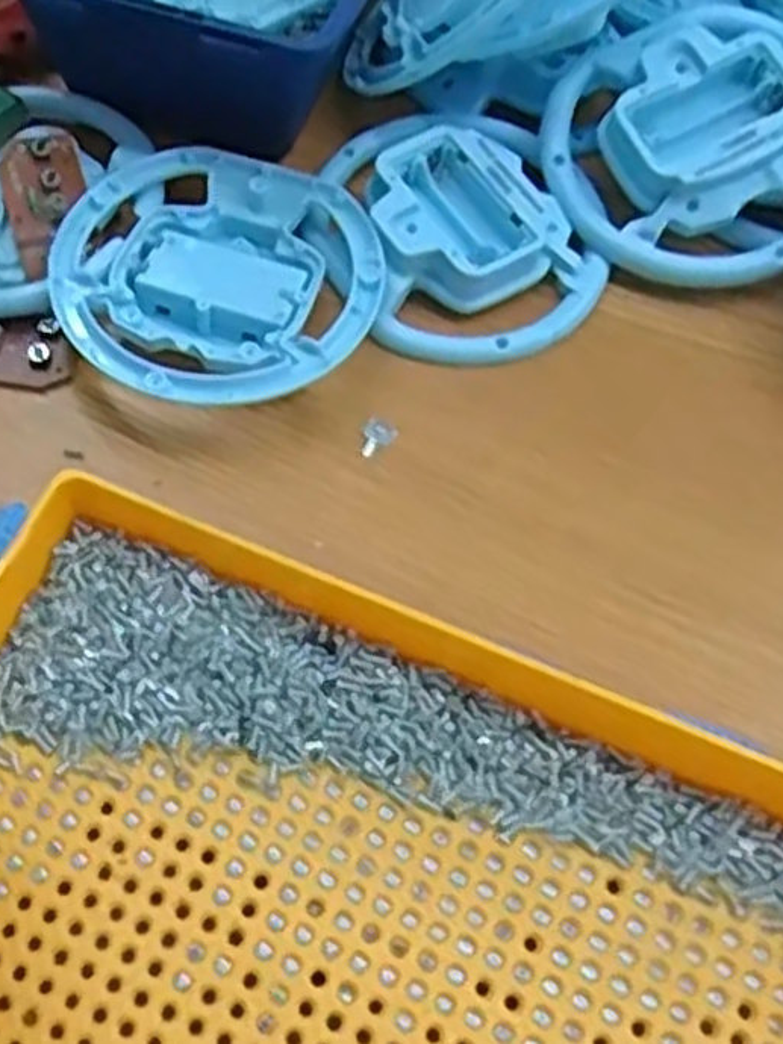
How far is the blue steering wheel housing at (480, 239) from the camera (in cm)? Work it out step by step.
Edge pixels: (428, 114), (510, 361)
Physical size ≈ 8.9 cm
Size in the image = √((510 - 428)² + (361 - 114)²) = 260 px
Focal length ≈ 1120 px
Distance = focal length × physical size / size in the image = 1120 × 8.9 / 260 = 38.3 cm
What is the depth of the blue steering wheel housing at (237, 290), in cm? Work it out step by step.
Edge pixels: (49, 276), (386, 276)
Physical size ≈ 11.1 cm
Size in the image = 386 - 49 = 337 px
Distance = focal length × physical size / size in the image = 1120 × 11.1 / 337 = 36.9 cm
